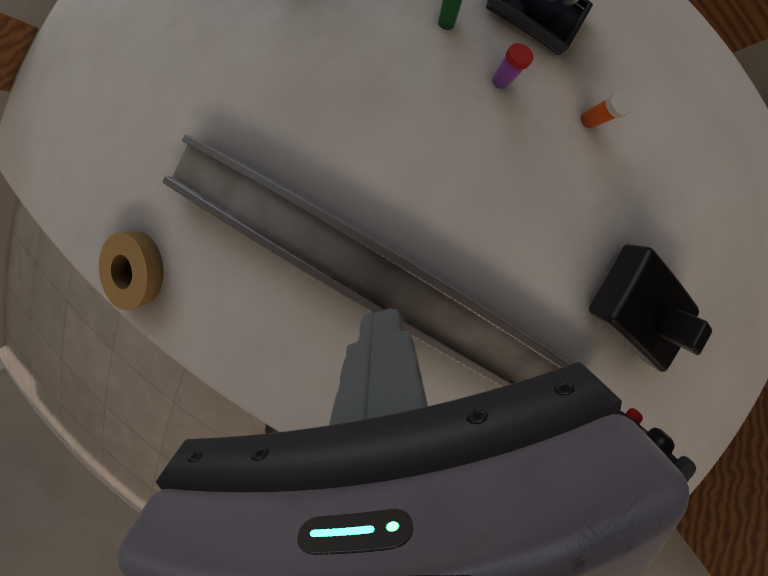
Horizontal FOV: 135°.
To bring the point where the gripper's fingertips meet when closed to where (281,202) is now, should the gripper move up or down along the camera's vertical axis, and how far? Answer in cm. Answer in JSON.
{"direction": "up", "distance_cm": 10.0}

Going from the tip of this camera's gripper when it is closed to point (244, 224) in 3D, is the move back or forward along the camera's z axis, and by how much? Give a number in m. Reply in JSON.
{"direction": "forward", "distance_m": 0.087}

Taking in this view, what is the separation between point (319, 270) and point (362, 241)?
0.04m

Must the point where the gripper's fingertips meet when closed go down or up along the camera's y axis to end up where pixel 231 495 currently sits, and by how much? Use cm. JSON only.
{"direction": "down", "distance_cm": 1.9}

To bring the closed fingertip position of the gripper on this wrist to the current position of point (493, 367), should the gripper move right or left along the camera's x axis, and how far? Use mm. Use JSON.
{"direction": "right", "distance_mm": 106}

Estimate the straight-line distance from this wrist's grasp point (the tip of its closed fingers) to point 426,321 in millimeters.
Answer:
114

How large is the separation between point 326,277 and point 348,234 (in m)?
0.04

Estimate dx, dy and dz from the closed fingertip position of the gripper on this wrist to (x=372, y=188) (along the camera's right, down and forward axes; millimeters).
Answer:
(-11, -116, 110)

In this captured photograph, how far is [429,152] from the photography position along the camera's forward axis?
286 millimetres

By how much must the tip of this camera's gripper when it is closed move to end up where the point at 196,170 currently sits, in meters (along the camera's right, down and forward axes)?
(-0.184, -0.140, 0.087)

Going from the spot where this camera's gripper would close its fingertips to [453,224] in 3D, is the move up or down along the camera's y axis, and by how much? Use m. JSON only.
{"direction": "up", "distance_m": 0.084}

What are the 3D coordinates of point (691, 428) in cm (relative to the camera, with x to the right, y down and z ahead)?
(52.0, 23.8, 34.0)

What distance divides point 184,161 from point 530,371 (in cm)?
40.7

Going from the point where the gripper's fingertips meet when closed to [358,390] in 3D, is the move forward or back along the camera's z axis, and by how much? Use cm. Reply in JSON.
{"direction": "back", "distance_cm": 7.9}

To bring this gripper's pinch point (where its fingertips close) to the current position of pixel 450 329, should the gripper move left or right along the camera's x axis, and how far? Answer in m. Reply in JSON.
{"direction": "right", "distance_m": 0.060}

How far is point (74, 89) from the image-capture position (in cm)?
26.8

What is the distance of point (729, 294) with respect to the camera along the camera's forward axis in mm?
296

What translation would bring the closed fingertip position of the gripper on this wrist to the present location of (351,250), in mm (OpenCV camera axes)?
(-28, -57, 98)

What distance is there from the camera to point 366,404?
96mm

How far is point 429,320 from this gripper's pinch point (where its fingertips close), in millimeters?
115
